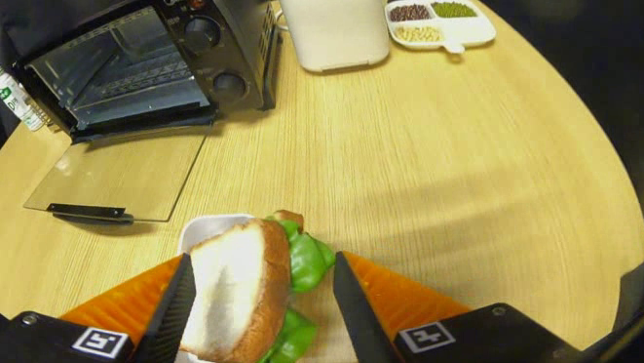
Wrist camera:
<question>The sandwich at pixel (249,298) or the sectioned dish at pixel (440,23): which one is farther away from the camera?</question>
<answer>The sectioned dish is further.</answer>
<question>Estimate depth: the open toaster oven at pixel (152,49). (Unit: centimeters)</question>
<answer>Roughly 44.1 centimeters from the viewpoint.</answer>
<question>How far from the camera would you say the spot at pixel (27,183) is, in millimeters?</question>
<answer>Around 383 millimeters.</answer>
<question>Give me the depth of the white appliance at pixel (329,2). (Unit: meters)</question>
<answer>The camera is 0.288 meters from the white appliance at pixel (329,2).</answer>
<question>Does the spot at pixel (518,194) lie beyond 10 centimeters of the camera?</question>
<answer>yes</answer>
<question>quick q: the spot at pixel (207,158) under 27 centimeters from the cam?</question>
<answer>no</answer>
